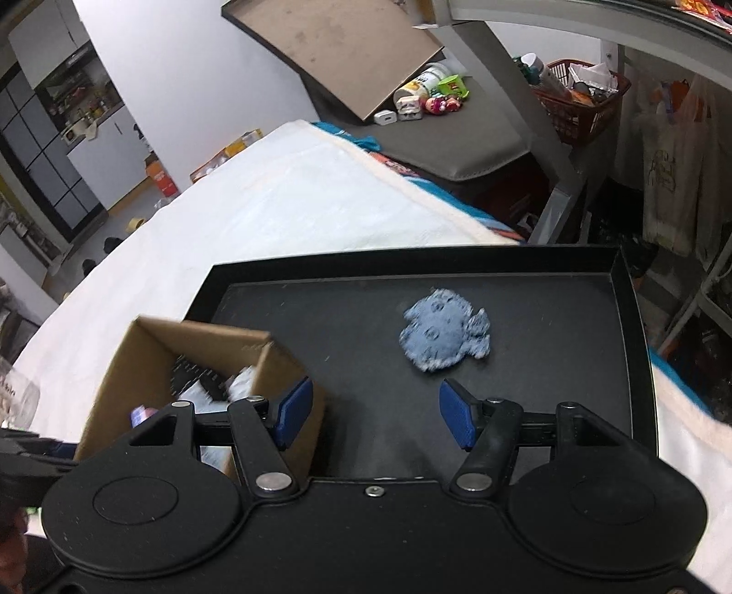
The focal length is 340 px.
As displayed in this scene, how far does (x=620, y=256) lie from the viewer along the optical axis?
0.698 ft

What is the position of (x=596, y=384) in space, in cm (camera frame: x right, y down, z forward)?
(15.3, 5.8, 19.3)

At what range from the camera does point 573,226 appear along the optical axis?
556 mm

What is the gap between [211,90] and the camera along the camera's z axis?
44.67 inches

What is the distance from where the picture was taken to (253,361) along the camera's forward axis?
8.02 inches

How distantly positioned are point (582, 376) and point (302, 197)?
388 millimetres

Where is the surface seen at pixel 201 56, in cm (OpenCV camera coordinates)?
(-72.8, -102.9, 101.4)

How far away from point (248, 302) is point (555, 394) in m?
0.294

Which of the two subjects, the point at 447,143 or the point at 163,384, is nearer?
the point at 163,384

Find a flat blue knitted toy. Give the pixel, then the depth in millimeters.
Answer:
[439, 336], 232 millimeters

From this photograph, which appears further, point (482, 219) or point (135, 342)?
point (482, 219)

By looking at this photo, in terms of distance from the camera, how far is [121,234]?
1737 mm

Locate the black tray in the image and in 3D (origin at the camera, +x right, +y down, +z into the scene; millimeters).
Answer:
(572, 366), at (139, 46, 207)

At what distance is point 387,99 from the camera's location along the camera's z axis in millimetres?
607

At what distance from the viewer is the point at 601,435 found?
0.232ft

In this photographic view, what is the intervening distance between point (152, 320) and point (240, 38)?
4.832ft

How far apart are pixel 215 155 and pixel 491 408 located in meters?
1.589

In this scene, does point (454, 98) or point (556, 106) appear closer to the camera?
point (556, 106)

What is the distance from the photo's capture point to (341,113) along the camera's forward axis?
59.3 centimetres
